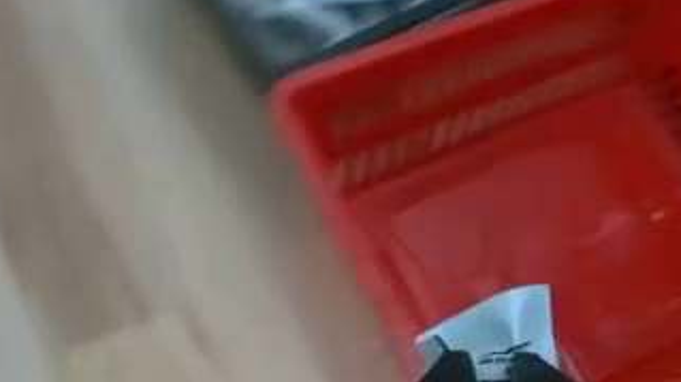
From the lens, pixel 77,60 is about 23.4 cm away.
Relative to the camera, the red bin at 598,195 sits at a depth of 22.6 cm.
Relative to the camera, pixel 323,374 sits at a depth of 19.5 cm.
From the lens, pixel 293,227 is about 21.5 cm away.
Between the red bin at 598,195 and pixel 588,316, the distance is 4.3 cm.
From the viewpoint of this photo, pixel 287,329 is 20.0 cm away.
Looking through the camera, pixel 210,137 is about 22.6 cm away.
